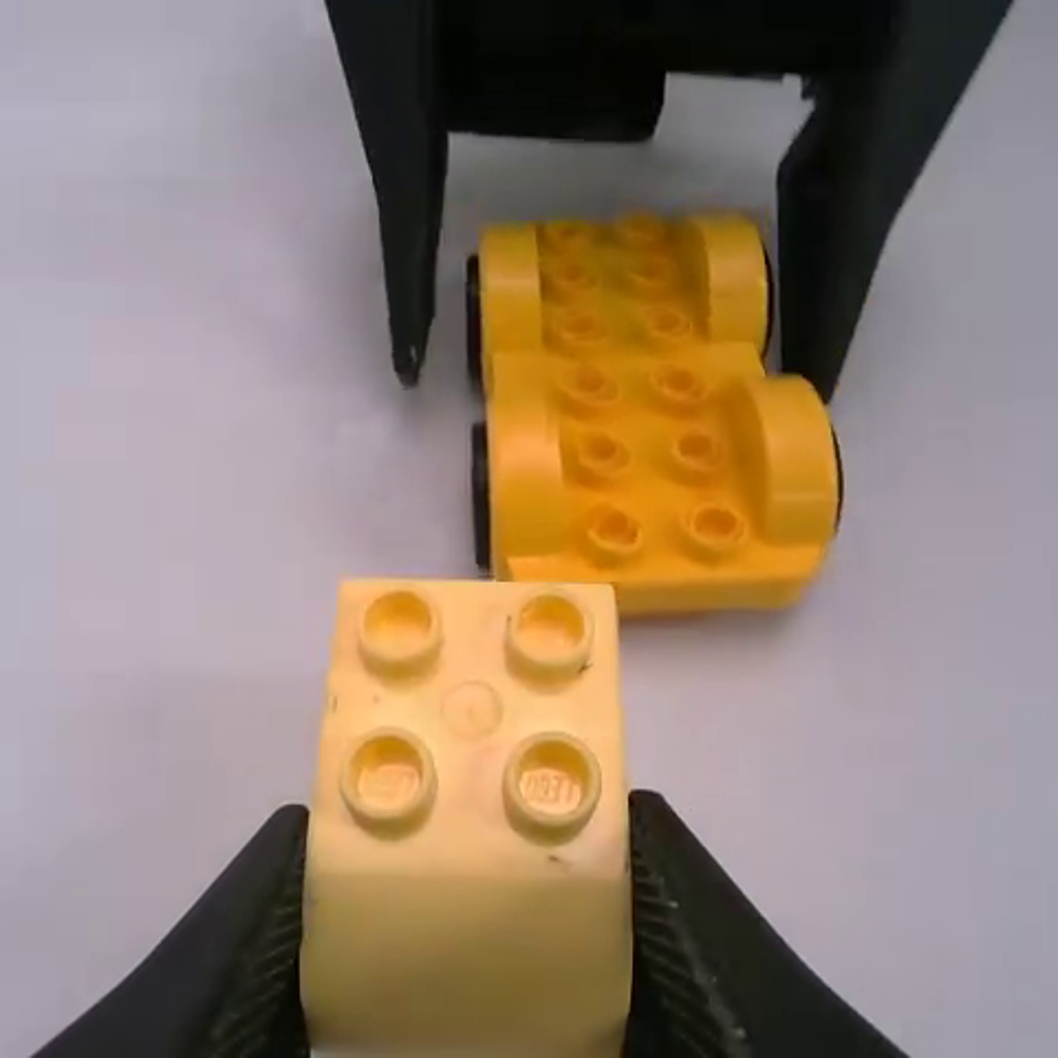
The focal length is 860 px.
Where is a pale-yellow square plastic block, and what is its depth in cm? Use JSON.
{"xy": [466, 909], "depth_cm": 8.2}
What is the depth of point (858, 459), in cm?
17.6
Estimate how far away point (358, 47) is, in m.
0.15
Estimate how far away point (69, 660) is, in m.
0.16
